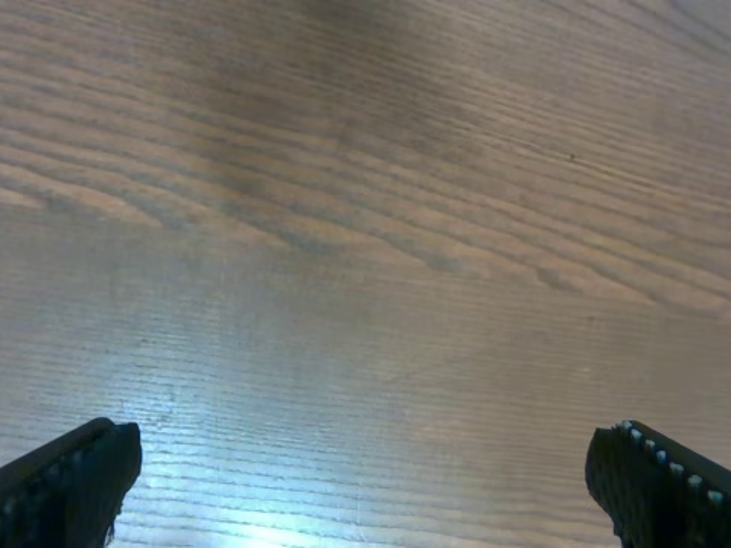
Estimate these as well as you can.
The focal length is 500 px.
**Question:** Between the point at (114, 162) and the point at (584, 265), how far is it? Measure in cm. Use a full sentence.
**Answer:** Taking depth into account, the point at (584, 265) and the point at (114, 162) are 30.6 cm apart.

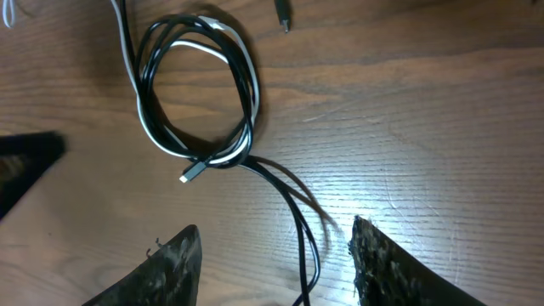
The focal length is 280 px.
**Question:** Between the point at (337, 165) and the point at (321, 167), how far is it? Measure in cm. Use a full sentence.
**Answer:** Taking depth into account, the point at (321, 167) and the point at (337, 165) are 1.2 cm apart.

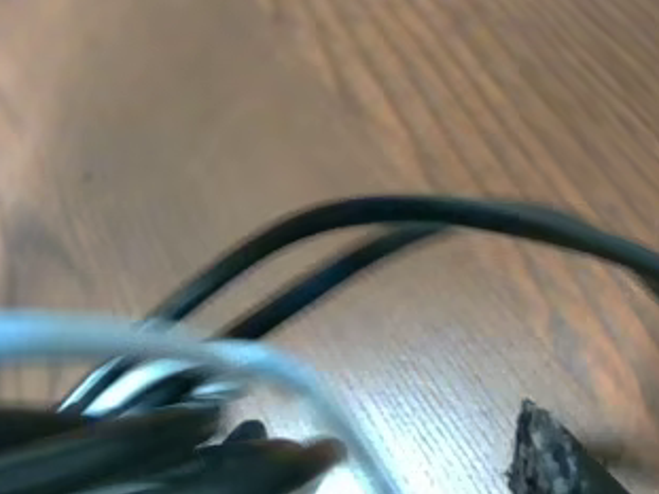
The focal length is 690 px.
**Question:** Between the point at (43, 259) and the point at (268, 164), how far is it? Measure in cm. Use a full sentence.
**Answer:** Taking depth into account, the point at (268, 164) and the point at (43, 259) are 16.5 cm apart.

